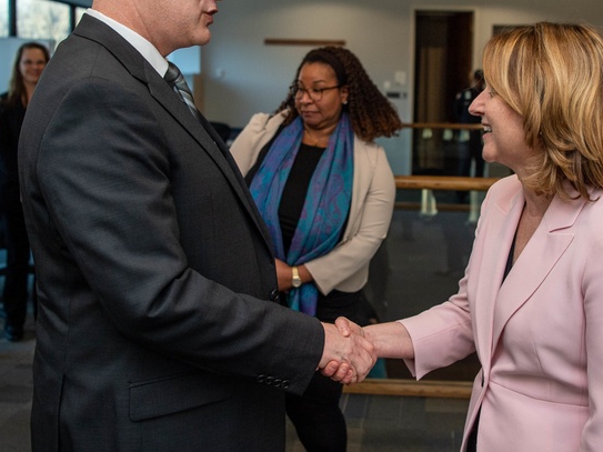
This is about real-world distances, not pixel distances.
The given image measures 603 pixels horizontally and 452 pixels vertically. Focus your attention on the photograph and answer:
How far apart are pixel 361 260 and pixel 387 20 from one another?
44.6 feet

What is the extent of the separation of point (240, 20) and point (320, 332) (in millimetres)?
15171

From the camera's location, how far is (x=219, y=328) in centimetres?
146

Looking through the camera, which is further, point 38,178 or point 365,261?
point 365,261

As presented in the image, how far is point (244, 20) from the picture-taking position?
16193 millimetres

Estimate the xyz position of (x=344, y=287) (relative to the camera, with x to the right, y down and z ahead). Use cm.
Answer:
(15, 22, 313)

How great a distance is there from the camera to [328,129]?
125 inches

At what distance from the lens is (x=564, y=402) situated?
155cm

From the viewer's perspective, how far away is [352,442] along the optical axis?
13.4 feet

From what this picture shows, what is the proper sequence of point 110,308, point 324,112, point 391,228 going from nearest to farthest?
1. point 110,308
2. point 324,112
3. point 391,228

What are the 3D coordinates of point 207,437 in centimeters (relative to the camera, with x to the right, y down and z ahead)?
(-17, 38, 159)

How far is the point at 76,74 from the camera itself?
1.45m

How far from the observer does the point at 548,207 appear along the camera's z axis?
1.63m

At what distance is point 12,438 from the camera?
4.11 meters

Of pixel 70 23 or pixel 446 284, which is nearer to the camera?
pixel 446 284

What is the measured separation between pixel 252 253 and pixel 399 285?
2898mm

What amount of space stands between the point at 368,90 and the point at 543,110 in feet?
5.53

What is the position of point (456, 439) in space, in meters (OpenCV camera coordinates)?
(0.72, 0.99, 4.12)

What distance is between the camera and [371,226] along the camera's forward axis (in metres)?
3.17

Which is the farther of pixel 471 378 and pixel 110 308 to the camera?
pixel 471 378

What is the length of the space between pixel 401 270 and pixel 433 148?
6912mm

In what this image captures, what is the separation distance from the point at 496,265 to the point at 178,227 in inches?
24.4

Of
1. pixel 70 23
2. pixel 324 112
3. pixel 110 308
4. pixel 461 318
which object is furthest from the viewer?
pixel 70 23
